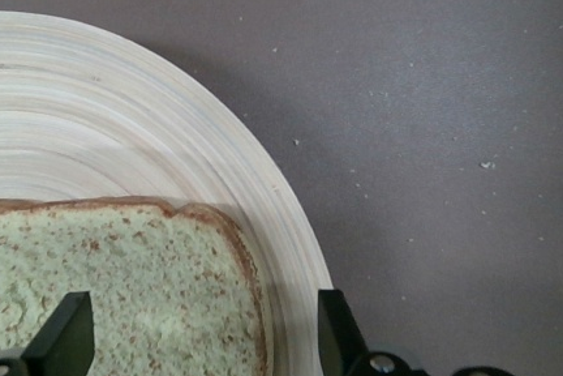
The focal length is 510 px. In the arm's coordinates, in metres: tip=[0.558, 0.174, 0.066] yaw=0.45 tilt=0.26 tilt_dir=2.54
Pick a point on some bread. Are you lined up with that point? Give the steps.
Bread: pixel (170, 274)
Where the gripper would land: (217, 293)
Offset right in the picture ≈ -0.019 m
Offset up in the picture ≈ 0.007 m
Picture right, in the arm's axes = (cos(yaw), sin(yaw)) = (cos(0.45), sin(0.45)) = (0.900, 0.435)
Picture up, in the arm's axes = (-sin(yaw), cos(yaw)) = (-0.435, 0.900)
Move = offset right × picture right + offset up × picture up = -0.019 × (0.900, 0.435) + 0.007 × (-0.435, 0.900) = (-0.020, -0.002) m
Target = tip + move = (0.558, 0.174) + (-0.020, -0.002) = (0.538, 0.172) m
Length of the move = √((-0.020)² + (-0.002)²) = 0.02010 m
Lined up (within 0.02 m)? 0.02010 ≥ 0.02, so no
